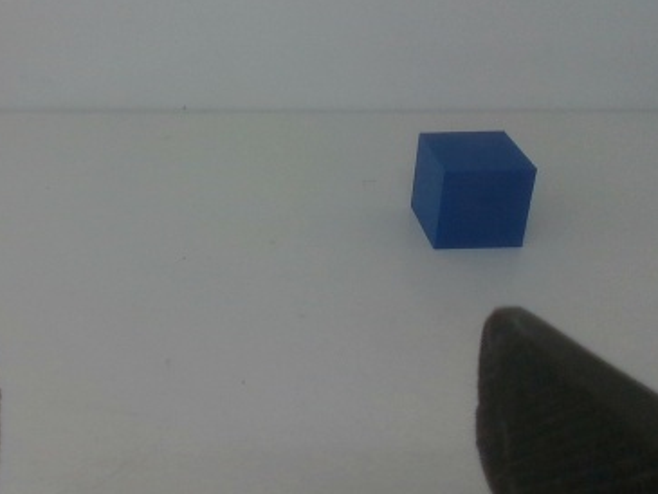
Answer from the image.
<question>Is the blue cube small enough across to fit a 4cm opening?</question>
<answer>no</answer>
